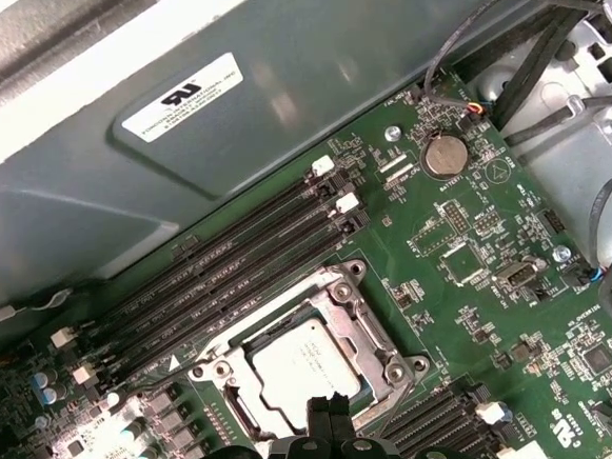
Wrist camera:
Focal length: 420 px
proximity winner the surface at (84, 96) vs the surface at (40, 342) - the surface at (84, 96)
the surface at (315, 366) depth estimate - 19.6 cm
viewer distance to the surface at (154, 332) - 20.5 cm
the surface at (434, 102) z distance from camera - 19.7 cm
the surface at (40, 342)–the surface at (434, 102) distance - 22.9 cm
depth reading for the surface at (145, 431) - 20.3 cm
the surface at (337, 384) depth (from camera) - 19.5 cm
